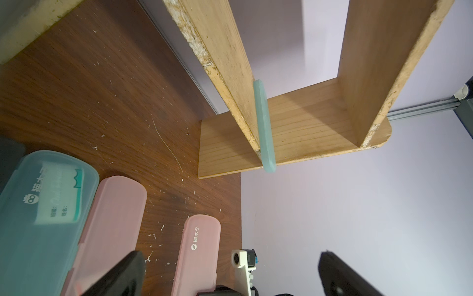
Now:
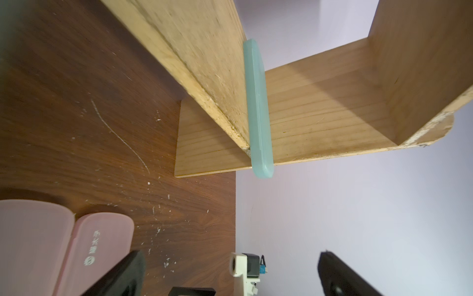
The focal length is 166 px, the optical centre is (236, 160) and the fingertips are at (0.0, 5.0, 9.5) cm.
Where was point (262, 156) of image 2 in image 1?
[269, 155]
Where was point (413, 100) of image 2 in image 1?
[361, 117]
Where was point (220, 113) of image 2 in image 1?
[246, 125]
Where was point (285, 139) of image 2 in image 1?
[283, 146]
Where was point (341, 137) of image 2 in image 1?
[322, 143]
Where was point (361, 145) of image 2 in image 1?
[335, 148]
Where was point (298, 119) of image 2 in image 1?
[292, 132]
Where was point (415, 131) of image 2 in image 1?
[365, 137]
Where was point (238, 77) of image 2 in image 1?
[252, 104]
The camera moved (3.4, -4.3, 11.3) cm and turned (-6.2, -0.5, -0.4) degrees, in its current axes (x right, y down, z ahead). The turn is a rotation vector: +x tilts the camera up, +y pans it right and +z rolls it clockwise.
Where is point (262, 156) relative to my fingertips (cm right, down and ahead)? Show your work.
In image 1: (269, 155)
Lens distortion: small
Without the rotation = (269, 155) rotated by (6.2, 0.5, 0.4) degrees = (271, 137)
Shift in y = 137 - 156 = -19 px
Pixels from centre = 137 - 160 = -23 px
Depth = (focal length * move down - pixels from centre * move ahead) / shift = (166 * (-4.3) - (-23) * 11.3) / (-19) = (-713.8 - (-259.9)) / (-19) = -453.9 / (-19) = 23.9 cm
Right of the camera = (x - centre x) * depth / focal length = (262 - 236) * 23.9 / 166 = 3.7 cm
Down from the camera = (y - centre y) * depth / focal length = (156 - 160) * 23.9 / 166 = -0.6 cm
Offset = (right, down, depth) - fingertips = (3.7, -0.6, 23.9) - (0.0, 5.0, 9.5) = (3.7, -5.6, 14.4) cm
Between the fingers? no
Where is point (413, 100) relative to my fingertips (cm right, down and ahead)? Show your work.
In image 1: (361, 117)
Lens distortion: small
Without the rotation = (361, 117) rotated by (6.2, 0.5, 0.4) degrees = (368, 98)
Shift in x = 368 - 413 = -45 px
Pixels from centre = 368 - 236 = 132 px
Depth = (focal length * move right - pixels from centre * move ahead) / shift = (166 * 3.4 - 132 * 11.3) / (-45) = (564.4 - 1491.6) / (-45) = -927.2 / (-45) = 20.6 cm
Right of the camera: about 21.9 cm
Down from the camera: about -7.1 cm
Offset = (right, down, depth) - fingertips = (21.9, -7.1, 20.6) - (0.0, 5.0, 9.5) = (21.9, -12.1, 11.1) cm
Between the fingers? no
